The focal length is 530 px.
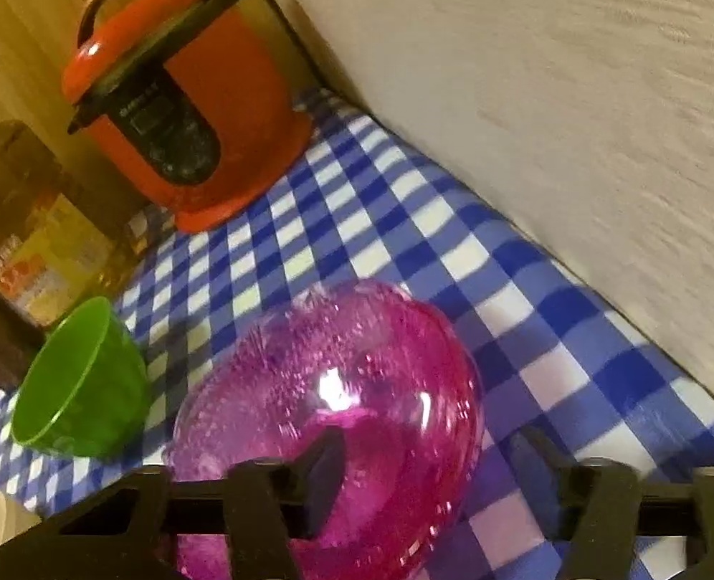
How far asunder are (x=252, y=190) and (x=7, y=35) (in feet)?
1.427

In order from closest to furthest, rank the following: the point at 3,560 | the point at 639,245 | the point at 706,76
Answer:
the point at 3,560 < the point at 706,76 < the point at 639,245

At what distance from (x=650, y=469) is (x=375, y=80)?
1.248ft

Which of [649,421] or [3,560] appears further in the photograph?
[649,421]

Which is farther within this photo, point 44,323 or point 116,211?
point 116,211

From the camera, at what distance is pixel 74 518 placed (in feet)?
0.242

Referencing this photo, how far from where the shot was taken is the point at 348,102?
0.653 meters

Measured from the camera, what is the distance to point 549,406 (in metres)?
0.234

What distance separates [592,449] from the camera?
20.8cm

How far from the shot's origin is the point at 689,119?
116 millimetres

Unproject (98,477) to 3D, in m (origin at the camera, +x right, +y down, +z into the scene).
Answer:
(-0.225, 0.155, 0.401)

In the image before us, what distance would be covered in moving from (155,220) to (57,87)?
0.788ft

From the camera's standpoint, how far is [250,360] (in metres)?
0.308

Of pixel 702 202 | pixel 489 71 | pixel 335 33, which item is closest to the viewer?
pixel 702 202

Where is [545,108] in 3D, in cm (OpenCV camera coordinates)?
(7.2, -7.2, 19.3)

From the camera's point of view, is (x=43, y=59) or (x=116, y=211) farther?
(x=116, y=211)

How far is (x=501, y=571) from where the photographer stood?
0.194 metres

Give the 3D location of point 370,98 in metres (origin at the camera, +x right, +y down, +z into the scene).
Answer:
(0.010, -0.192, 0.517)

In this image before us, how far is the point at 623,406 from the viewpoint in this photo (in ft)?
0.694

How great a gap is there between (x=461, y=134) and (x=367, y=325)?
0.138 m

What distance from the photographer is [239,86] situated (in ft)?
1.645

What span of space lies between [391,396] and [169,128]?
14.09 inches

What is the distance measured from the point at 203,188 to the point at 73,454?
0.292 metres
